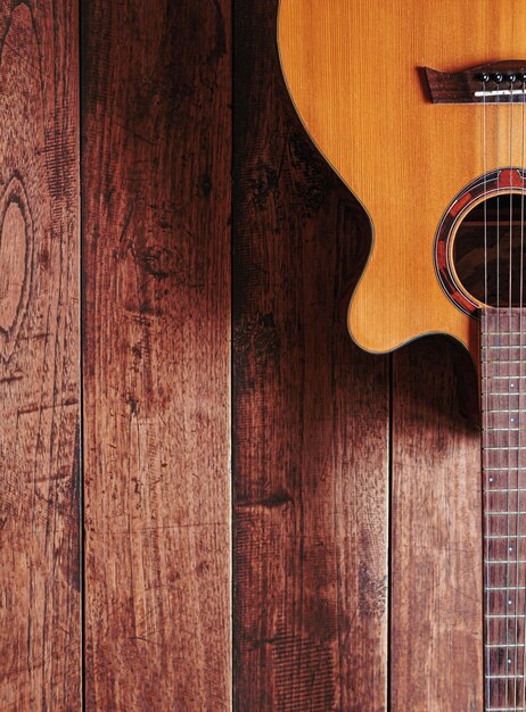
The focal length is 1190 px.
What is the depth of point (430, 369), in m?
1.11
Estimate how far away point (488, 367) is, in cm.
99.6
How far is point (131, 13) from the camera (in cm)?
108.7
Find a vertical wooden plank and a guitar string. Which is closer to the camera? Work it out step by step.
Vertical wooden plank: pixel (436, 534), depth: about 111.8 cm
Guitar string: pixel (487, 414), depth: about 99.7 cm
Compare the depths: 99.7 < 111.8
Answer: guitar string
